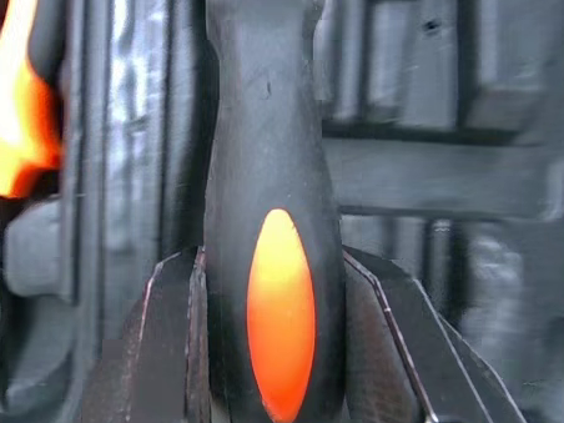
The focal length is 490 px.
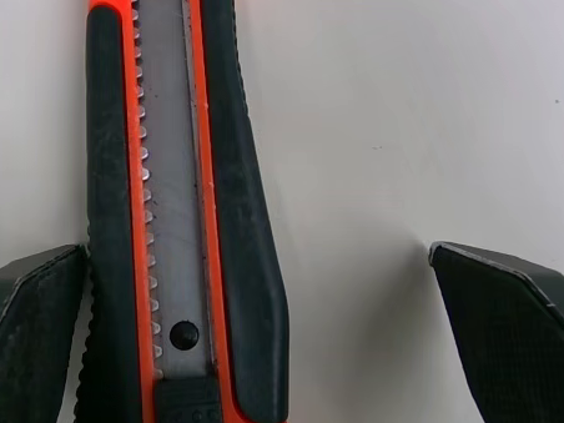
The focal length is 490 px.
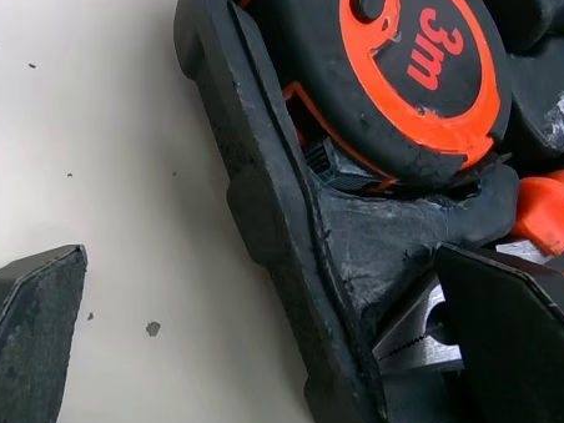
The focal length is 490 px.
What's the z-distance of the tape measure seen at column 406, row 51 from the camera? The camera is 4.1 inches from the tape measure seen at column 406, row 51.
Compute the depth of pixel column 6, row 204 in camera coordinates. 3.8 inches, roughly.
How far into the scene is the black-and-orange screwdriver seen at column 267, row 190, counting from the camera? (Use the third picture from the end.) I'd say 3.1 inches.
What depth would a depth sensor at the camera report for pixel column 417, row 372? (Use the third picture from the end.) 2.3 inches, roughly.
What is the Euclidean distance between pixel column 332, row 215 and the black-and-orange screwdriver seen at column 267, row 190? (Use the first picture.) About 0.5 inches apart.
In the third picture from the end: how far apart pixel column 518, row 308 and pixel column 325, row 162 approx 2.7 inches
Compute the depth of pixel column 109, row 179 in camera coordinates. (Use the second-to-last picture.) Somewhere near 3.5 inches.
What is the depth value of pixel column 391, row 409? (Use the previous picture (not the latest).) Roughly 3.8 inches.
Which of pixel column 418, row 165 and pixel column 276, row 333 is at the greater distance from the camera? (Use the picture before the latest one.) Farther: pixel column 418, row 165
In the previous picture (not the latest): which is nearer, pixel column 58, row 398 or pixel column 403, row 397 The closer one is pixel column 58, row 398.
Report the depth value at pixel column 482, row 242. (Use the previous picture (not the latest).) Roughly 4.2 inches.
